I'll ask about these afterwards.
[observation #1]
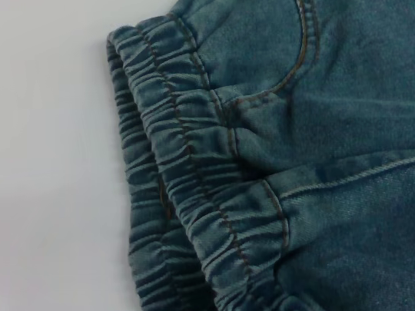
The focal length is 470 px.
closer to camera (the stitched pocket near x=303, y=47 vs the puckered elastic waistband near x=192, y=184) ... The puckered elastic waistband
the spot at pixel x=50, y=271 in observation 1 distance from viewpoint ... 0.238 metres
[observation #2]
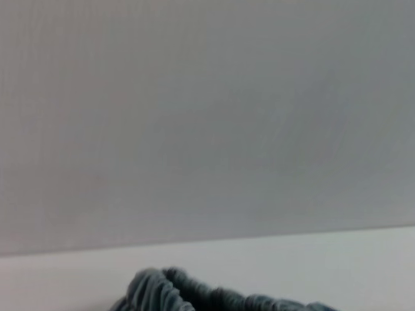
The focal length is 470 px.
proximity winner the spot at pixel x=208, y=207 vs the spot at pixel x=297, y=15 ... The spot at pixel x=297, y=15
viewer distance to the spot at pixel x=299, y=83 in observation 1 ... 0.269 metres
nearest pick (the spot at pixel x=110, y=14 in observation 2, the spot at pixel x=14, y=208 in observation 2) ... The spot at pixel x=110, y=14 in observation 2
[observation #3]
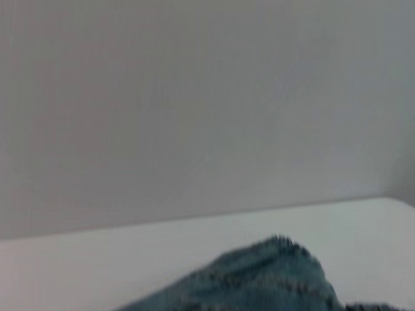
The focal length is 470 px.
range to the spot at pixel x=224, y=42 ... 0.471 metres
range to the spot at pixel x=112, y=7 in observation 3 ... 0.395 metres
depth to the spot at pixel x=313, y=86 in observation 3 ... 0.568 metres
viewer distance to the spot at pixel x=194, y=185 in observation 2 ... 0.398 metres
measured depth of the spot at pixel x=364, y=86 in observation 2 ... 0.390 metres
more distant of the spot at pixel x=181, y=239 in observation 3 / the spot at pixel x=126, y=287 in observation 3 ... The spot at pixel x=181, y=239 in observation 3
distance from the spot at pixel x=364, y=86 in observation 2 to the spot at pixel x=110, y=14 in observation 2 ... 0.218 metres
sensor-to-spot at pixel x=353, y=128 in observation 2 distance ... 0.417 metres
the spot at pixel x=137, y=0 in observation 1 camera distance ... 0.291 metres
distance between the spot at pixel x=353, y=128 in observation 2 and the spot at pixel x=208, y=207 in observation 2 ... 0.146 metres
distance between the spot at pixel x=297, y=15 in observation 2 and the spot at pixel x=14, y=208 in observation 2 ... 0.251 metres
